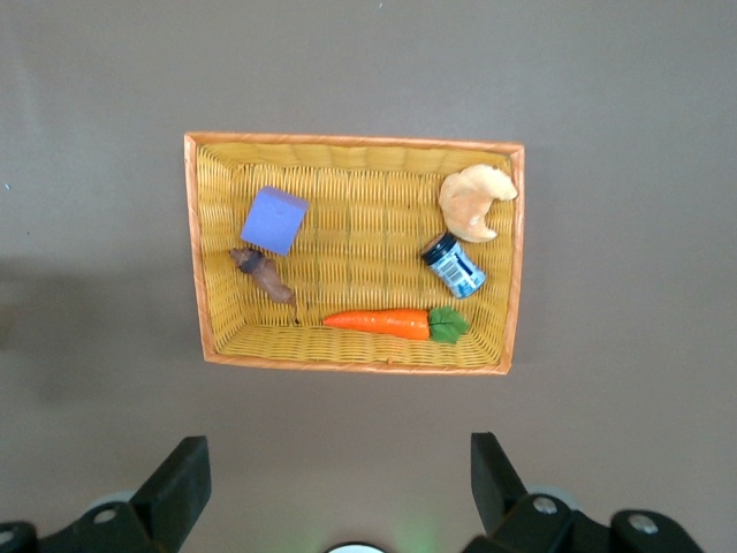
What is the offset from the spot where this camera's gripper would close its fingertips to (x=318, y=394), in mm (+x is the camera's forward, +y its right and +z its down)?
(475, -65, 107)

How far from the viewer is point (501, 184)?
0.52 m

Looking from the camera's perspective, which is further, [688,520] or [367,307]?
[688,520]

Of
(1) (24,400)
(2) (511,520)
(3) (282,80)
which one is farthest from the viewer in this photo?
(1) (24,400)

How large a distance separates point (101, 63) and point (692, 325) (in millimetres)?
853

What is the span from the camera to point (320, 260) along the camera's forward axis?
0.60 metres

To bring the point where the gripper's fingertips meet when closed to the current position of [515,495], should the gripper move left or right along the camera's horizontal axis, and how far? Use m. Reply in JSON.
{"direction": "right", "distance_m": 0.048}

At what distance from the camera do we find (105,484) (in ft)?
2.21

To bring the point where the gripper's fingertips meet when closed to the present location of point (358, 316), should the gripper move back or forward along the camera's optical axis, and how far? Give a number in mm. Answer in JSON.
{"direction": "forward", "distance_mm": 435}

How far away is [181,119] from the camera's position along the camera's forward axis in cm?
56.7

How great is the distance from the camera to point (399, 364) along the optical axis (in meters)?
0.57

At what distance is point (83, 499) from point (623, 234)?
879 millimetres

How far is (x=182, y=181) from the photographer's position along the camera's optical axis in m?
0.58

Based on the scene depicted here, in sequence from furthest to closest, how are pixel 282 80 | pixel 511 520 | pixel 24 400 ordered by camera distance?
pixel 24 400 > pixel 282 80 > pixel 511 520

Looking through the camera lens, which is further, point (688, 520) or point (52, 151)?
point (688, 520)

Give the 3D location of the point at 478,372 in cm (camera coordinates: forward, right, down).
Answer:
(56.9, 13.7, 12.1)

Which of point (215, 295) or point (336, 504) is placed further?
point (336, 504)

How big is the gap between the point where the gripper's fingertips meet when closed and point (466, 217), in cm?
41.6

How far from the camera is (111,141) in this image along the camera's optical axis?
0.57 metres

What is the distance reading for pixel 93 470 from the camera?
671mm

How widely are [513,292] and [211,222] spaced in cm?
38.0

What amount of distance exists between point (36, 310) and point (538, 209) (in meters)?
0.71

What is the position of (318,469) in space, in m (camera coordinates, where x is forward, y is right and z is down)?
(0.663, -0.079, 0.285)

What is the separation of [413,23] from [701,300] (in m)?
0.53

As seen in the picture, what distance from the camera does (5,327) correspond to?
629 millimetres

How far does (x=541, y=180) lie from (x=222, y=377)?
1.684ft

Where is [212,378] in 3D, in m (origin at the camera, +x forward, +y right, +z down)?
(0.638, -0.228, 0.144)
